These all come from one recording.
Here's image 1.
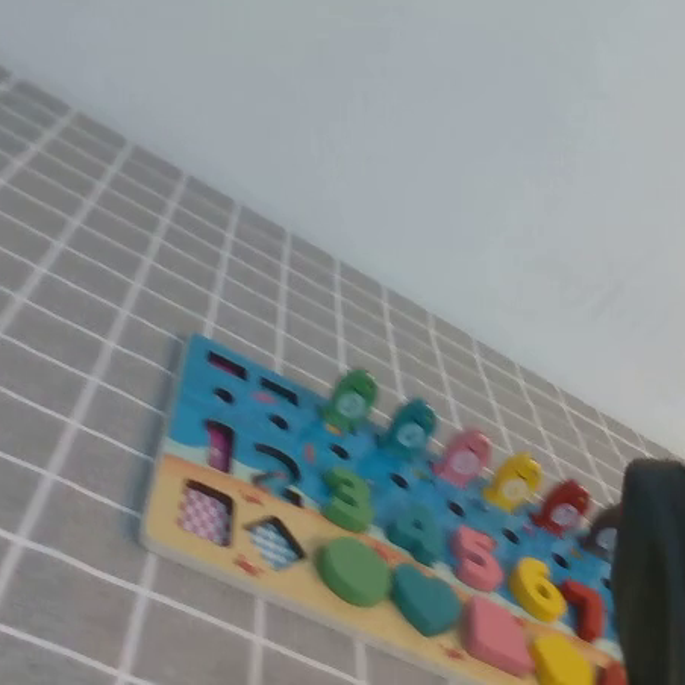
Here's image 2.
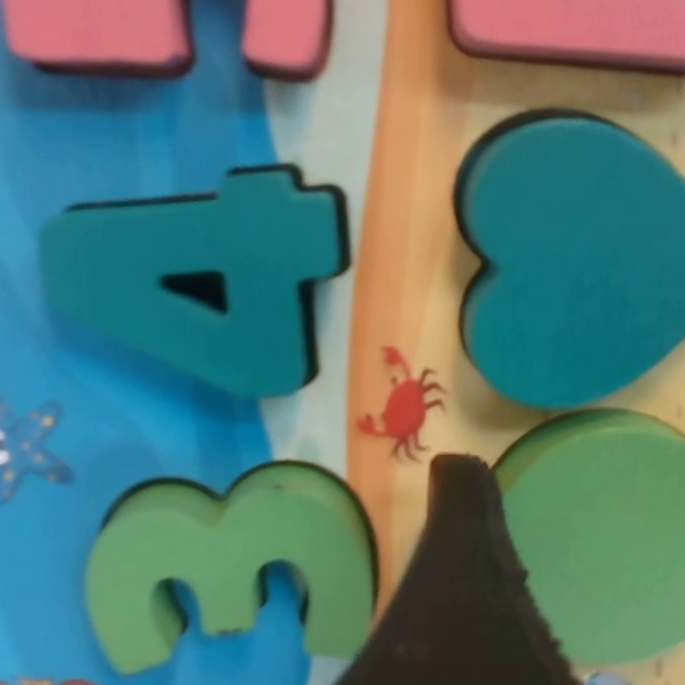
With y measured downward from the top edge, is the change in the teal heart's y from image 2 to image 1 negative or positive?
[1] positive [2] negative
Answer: 1
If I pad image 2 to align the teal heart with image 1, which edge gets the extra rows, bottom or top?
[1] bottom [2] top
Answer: 2
